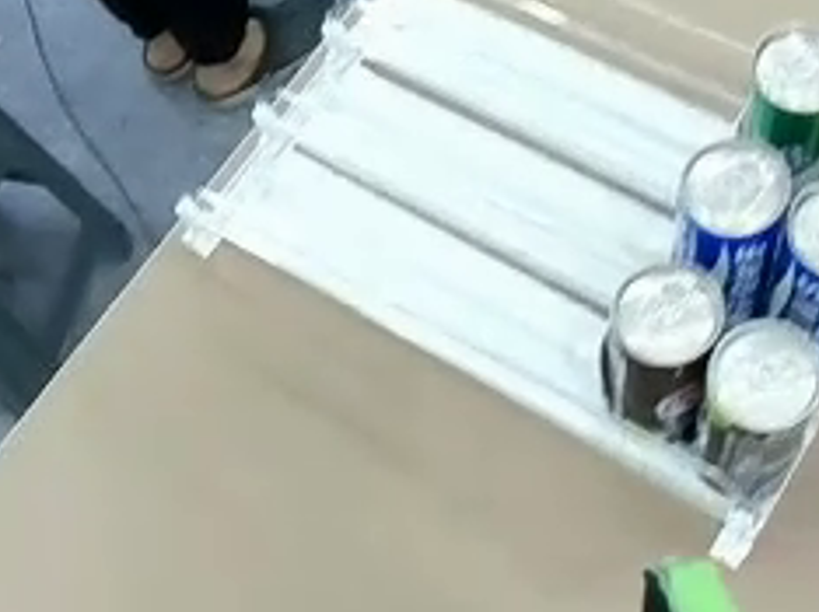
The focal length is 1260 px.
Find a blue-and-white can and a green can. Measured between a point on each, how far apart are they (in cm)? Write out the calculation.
Blue-and-white can: at (736, 190), depth ≈ 56.1 cm
Green can: at (799, 89), depth ≈ 57.8 cm
Difference across the image ≈ 6.4 cm
Depth difference = 57.8 − 56.1 = 1.7 cm
Total distance = √(difference across the image² + depth difference²) = √(6.4² + 1.7²) = 6.6 cm
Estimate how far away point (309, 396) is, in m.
0.71
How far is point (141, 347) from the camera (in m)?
0.74
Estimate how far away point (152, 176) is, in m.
1.92
